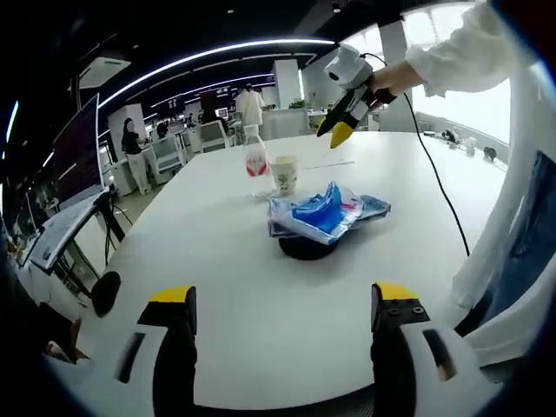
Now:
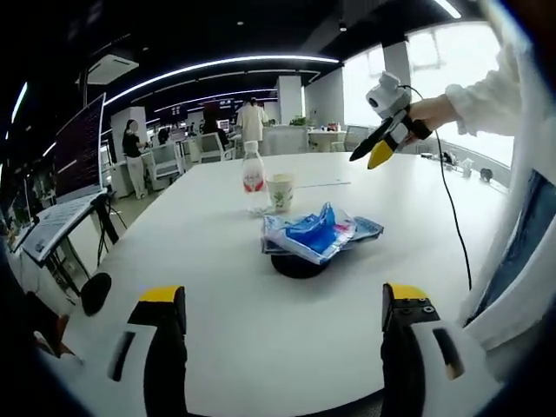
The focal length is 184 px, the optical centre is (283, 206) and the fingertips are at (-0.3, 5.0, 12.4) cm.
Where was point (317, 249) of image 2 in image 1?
[325, 229]
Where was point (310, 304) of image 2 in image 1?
[320, 286]
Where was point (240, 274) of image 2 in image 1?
[248, 260]
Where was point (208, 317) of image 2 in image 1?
[219, 306]
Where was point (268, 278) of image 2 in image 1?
[277, 262]
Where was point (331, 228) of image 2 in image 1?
[338, 208]
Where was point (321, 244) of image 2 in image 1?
[328, 224]
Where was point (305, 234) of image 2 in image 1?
[312, 214]
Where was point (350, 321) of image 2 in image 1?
[362, 301]
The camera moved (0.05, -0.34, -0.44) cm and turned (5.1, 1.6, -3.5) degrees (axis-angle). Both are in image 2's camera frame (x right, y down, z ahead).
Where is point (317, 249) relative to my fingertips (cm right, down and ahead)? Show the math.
Same point in image 1: (325, 229)
Lens distortion: small
Without the rotation = (325, 229) rotated by (-5.1, -1.6, 3.5) degrees = (318, 248)
Disparity in x = 318 − 317 = 1 px, too small to triangulate
Depth by eye ≈ 24.1 cm
Right of the camera ≈ 4.5 cm
Down from the camera ≈ 5.8 cm
Offset = (right, down, depth) − fingertips = (4.5, 5.8, 24.1) − (-0.3, 5.0, 12.4) = (4.8, 0.8, 11.7) cm
Between the fingers? no
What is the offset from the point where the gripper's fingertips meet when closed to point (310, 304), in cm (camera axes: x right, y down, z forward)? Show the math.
Same point in image 1: (320, 286)
Lens distortion: too large to triangulate
Depth by eye ≈ 21.9 cm
Right of the camera ≈ 3.6 cm
Down from the camera ≈ 13.1 cm
Offset = (right, down, depth) − fingertips = (3.6, 13.1, 21.9) − (-0.3, 5.0, 12.4) = (3.9, 8.1, 9.5) cm
Between the fingers? no
